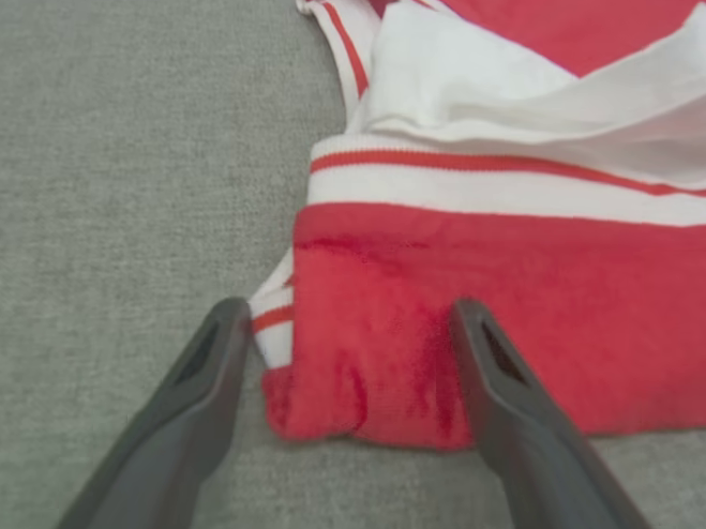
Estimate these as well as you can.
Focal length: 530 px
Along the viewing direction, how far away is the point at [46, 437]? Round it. 9 cm
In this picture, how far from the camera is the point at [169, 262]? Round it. 12 cm
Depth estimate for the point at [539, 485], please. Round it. 7 cm
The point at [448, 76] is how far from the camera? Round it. 13 cm
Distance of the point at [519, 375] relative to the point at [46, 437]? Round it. 8 cm
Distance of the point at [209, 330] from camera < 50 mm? Nope
